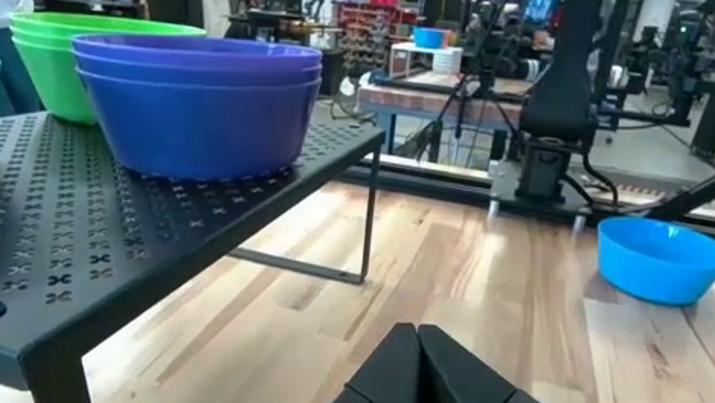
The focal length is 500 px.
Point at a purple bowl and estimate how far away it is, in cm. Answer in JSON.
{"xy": [208, 54], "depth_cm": 20.6}
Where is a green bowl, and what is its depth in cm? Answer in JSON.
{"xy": [51, 63], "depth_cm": 29.8}
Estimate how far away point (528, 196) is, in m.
0.65
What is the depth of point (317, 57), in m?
0.25
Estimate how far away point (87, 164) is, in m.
0.26
